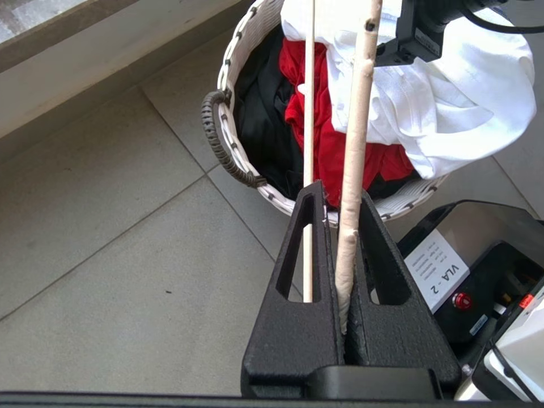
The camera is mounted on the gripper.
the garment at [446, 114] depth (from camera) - 441 millimeters
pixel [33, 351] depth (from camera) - 702 millimeters
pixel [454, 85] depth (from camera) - 423 millimeters
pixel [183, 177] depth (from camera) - 779 millimeters
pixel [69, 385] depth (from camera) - 698 millimeters
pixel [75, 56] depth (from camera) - 610 millimeters
